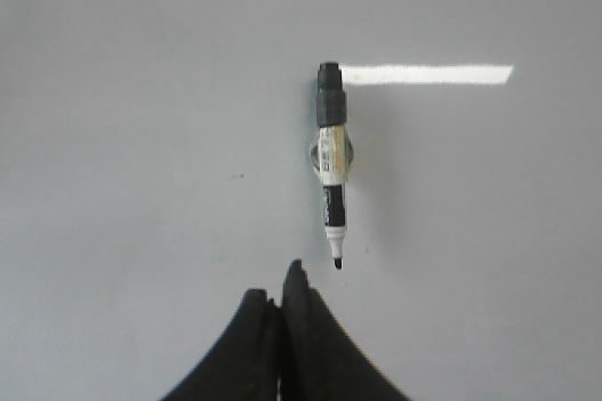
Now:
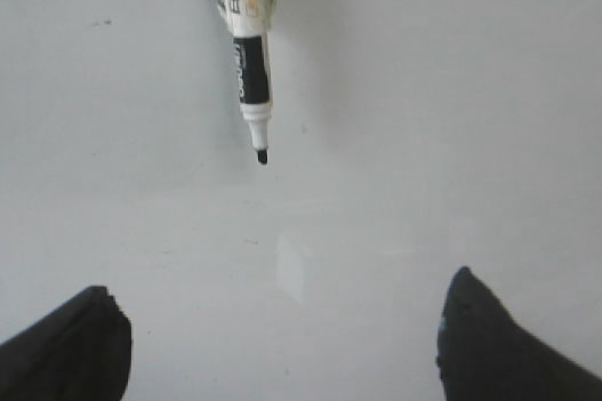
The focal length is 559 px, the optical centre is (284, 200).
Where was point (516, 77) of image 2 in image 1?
[520, 220]
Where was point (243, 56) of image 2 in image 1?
[329, 196]
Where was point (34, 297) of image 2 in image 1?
[162, 371]
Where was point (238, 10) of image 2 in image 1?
[328, 169]
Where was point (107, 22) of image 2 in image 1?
[241, 175]
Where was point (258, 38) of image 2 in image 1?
[339, 186]
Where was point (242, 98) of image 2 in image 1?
[327, 223]
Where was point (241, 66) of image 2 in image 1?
[327, 202]
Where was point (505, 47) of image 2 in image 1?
[509, 199]
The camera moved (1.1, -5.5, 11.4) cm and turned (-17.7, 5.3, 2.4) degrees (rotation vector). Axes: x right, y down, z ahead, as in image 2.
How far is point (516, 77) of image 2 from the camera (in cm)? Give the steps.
In image 1: (520, 220)
Lens distortion: small
Corrected for the turn = (520, 220) rotated by (17.7, -5.3, -2.4) degrees = (466, 37)
Disparity in x = 466 - 516 = -50 px
Pixels from centre = 466 - 284 = 182 px
Depth = (focal length * move right - pixels from centre * move ahead) / disparity = (559 * 1.1 - 182 * 11.4) / (-50) = (614.9 - 2074.8) / (-50) = -1459.9 / (-50) = 29.2 cm
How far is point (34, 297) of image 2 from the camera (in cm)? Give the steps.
In image 1: (162, 371)
Lens distortion: small
Corrected for the turn = (162, 371) rotated by (17.7, -5.3, -2.4) degrees = (117, 201)
Disparity in y = 201 - 297 = -96 px
Pixels from centre = 201 - 200 = 1 px
Depth = (focal length * move down - pixels from centre * move ahead) / disparity = (559 * (-5.5) - 1 * 11.4) / (-96) = (-3074.5 - 11.4) / (-96) = -3085.9 / (-96) = 32.1 cm
